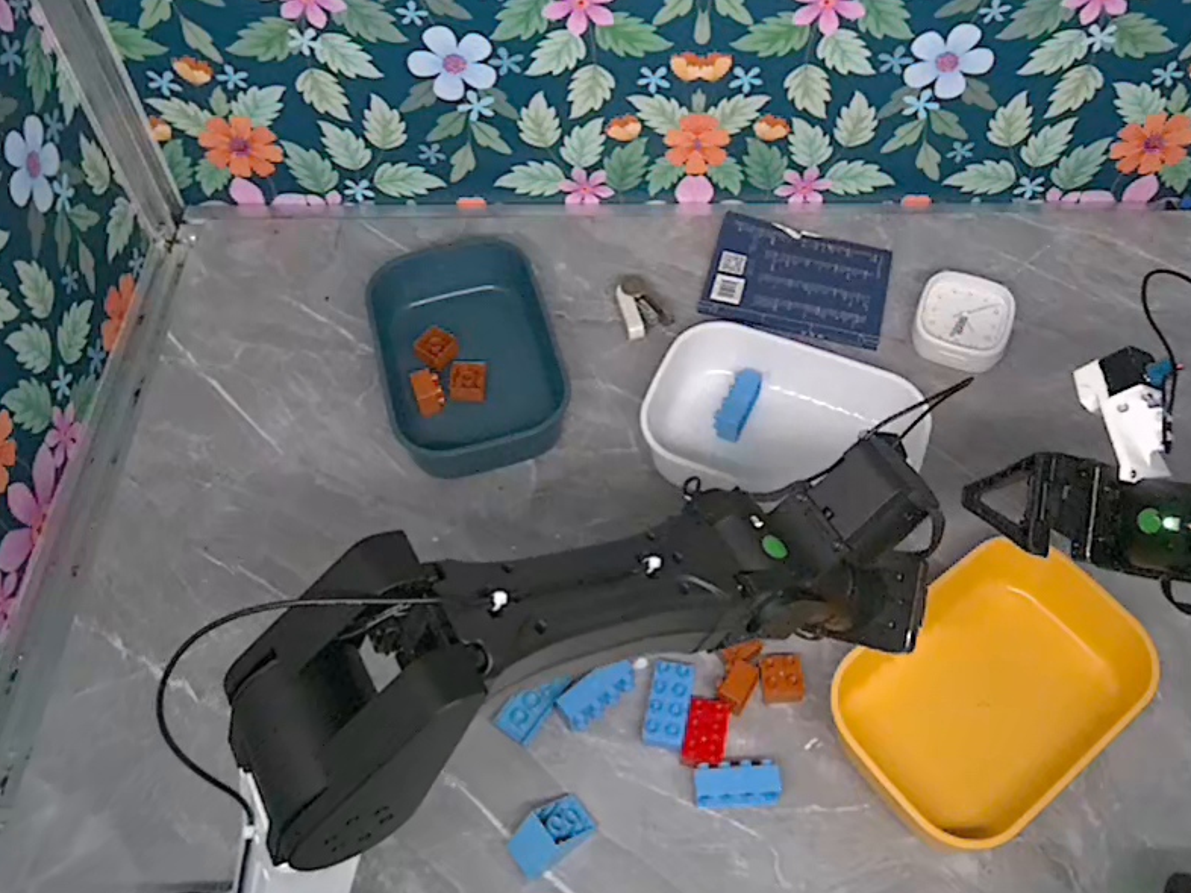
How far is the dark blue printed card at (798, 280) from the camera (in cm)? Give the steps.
Opposite edges: (712, 260), (883, 301)
True span ≈ 18.1 cm
Apparent span = √((883 − 712)² + (301 − 260)²) = 176 px
Focal length ≈ 1110 px
Distance from the camera = focal length × true span ÷ apparent span = 1110 × 18.1 ÷ 176 = 114.2 cm
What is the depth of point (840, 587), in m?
0.697
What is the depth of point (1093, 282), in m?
1.163
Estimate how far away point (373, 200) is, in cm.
124.8
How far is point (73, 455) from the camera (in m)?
1.081
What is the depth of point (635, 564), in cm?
56.2
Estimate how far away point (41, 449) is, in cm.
104.1
